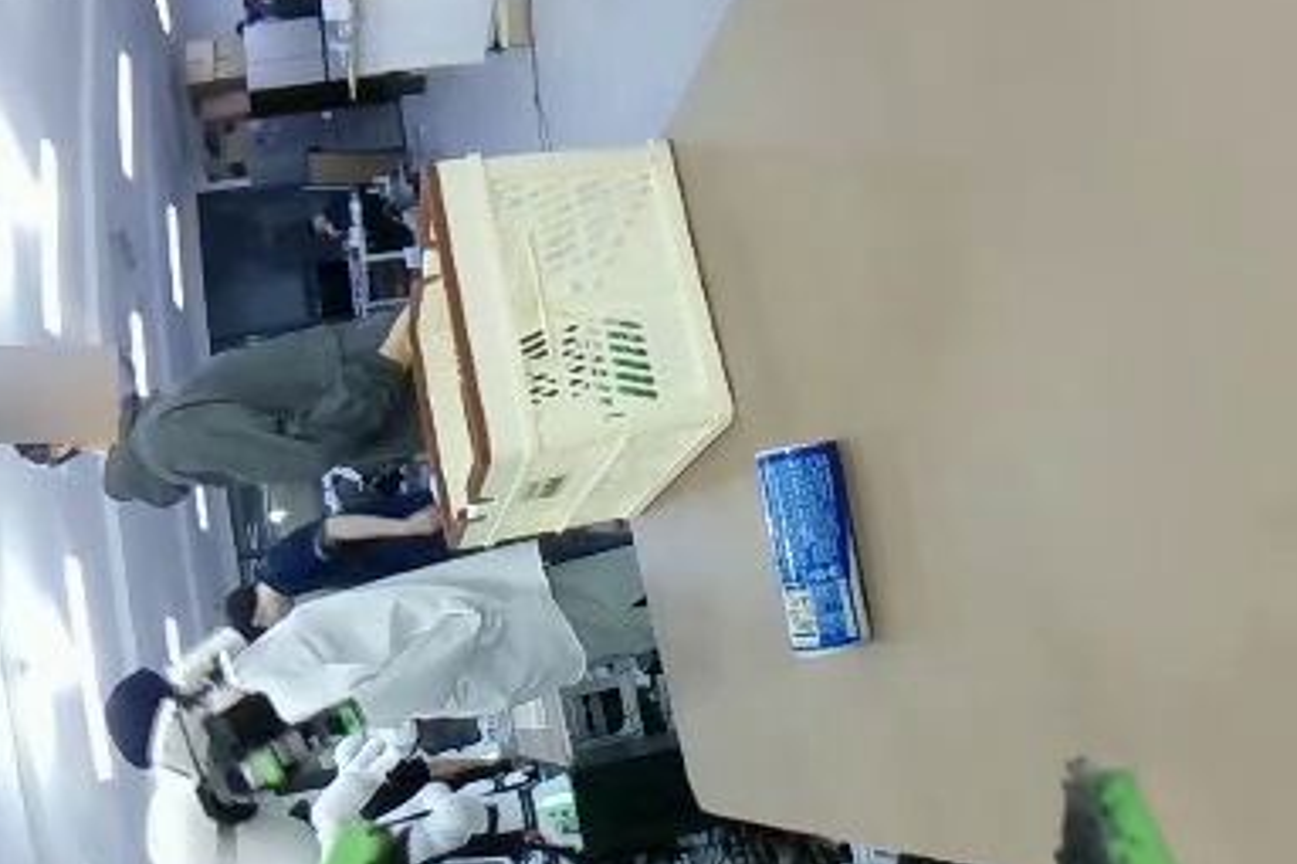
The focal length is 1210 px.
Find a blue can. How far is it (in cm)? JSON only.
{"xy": [804, 479], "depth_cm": 77.1}
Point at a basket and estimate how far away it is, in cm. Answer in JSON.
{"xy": [570, 371], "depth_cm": 91.6}
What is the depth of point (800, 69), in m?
0.73
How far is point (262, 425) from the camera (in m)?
1.96
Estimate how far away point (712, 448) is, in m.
1.02
